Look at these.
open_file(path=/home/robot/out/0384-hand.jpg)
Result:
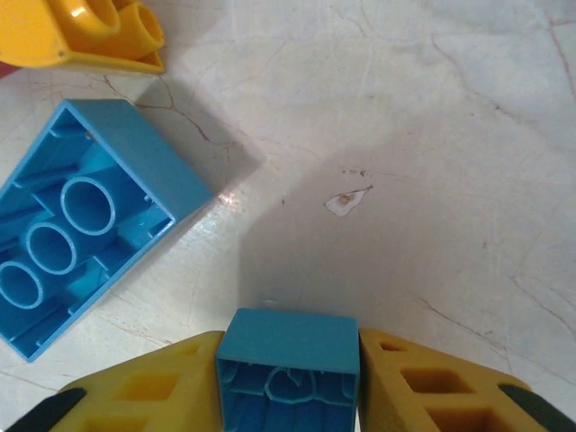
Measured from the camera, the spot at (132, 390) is 6.9 cm away.
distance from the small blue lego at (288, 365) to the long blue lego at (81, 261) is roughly 5.4 cm
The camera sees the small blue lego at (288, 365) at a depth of 7.7 cm.
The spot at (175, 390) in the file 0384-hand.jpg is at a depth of 6.3 cm.
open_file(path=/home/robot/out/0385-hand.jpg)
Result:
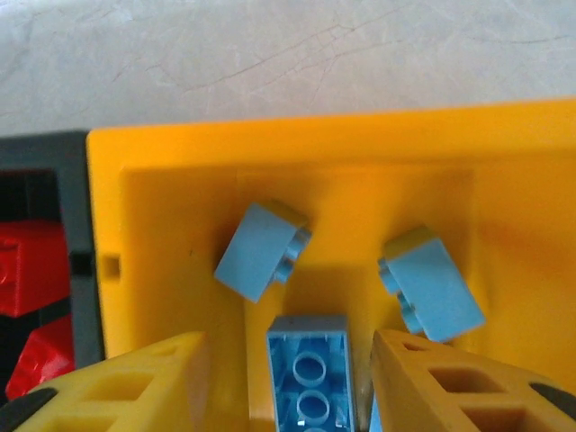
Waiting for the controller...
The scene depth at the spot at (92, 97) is 17.5 cm.
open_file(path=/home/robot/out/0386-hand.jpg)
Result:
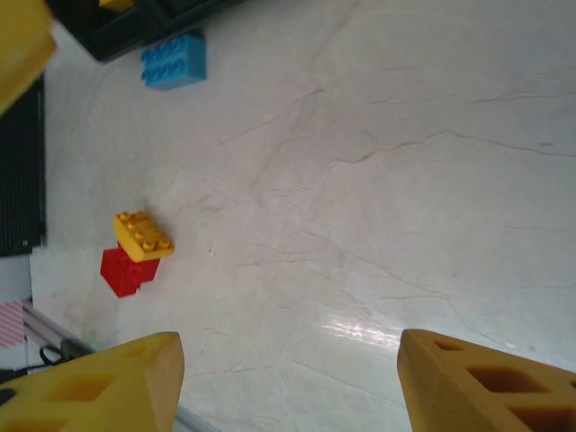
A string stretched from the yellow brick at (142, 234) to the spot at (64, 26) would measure 20.0 cm.
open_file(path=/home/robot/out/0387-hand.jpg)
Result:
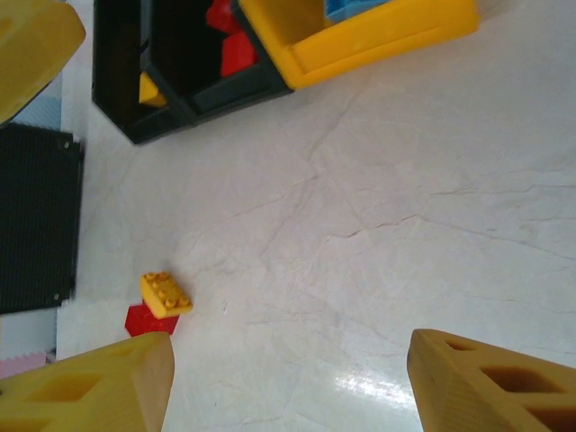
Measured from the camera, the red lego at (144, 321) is 40.4 cm away.
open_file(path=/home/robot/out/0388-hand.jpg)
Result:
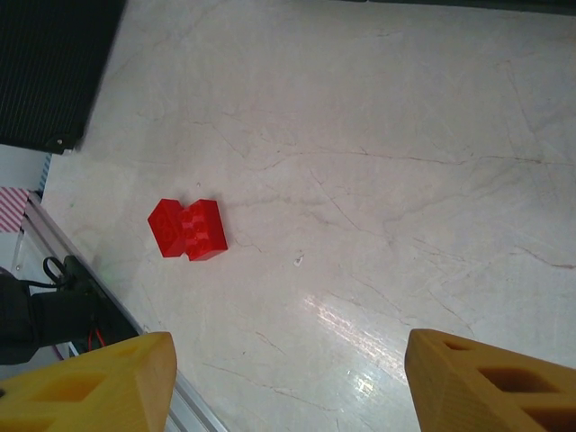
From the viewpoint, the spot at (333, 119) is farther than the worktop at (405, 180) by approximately 3.4 cm.
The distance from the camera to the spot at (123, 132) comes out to 43.9 cm.
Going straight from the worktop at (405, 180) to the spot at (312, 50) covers 12.9 cm.
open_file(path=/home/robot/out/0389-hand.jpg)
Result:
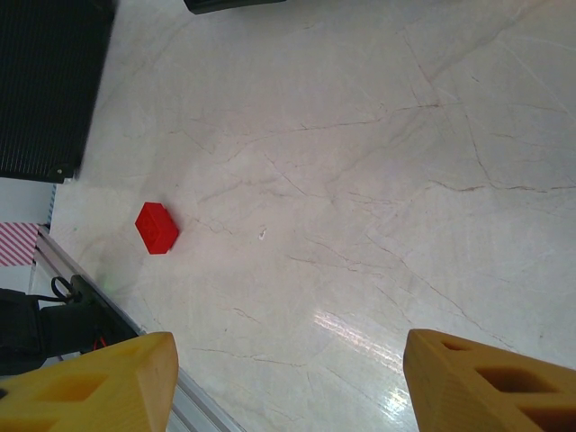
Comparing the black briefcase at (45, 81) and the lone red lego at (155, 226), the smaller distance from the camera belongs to the lone red lego.
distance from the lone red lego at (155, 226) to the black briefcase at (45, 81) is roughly 30.0 cm
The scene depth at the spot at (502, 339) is 18.0 cm.
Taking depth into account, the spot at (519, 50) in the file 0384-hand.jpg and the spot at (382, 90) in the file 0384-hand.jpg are 2.7 cm apart.
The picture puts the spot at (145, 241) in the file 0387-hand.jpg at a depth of 45.0 cm.
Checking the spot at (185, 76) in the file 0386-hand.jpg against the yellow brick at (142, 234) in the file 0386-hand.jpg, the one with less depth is the spot at (185, 76) in the file 0386-hand.jpg.
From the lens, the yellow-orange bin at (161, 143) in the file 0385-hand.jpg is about 8.2 cm away.
